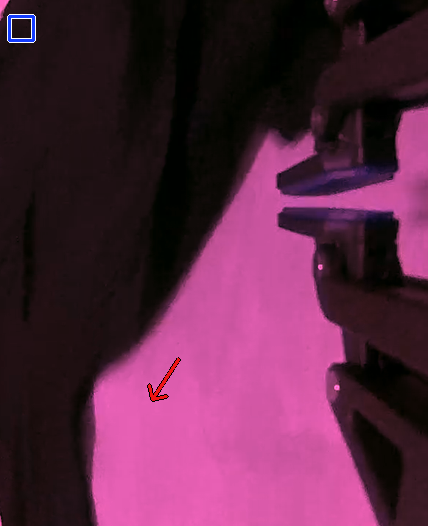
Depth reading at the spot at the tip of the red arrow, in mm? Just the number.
291
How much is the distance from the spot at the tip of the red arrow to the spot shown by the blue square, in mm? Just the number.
363
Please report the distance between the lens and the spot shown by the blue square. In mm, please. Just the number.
454
